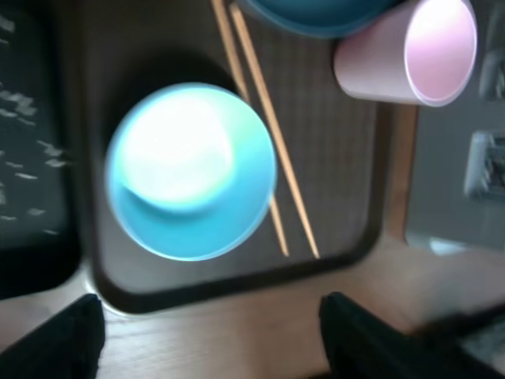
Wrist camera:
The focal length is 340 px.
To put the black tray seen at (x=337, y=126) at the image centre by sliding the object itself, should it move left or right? Left.
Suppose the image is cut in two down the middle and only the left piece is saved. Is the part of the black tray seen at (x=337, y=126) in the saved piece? No.
